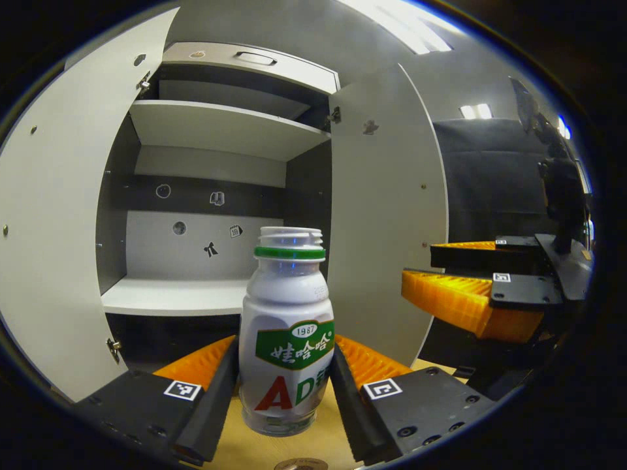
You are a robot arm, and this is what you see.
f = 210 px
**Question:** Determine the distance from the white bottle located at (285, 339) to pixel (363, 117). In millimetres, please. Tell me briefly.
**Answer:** Measured in 3D, the distance from the white bottle located at (285, 339) to pixel (363, 117) is 473 mm.

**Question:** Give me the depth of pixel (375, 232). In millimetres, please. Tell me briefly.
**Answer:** Pixel (375, 232) is at a depth of 370 mm.

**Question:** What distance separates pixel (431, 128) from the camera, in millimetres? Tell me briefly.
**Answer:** From the lens, pixel (431, 128) is about 263 mm away.

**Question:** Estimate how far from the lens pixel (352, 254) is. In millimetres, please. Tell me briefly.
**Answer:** Relative to the camera, pixel (352, 254) sits at a depth of 413 mm.

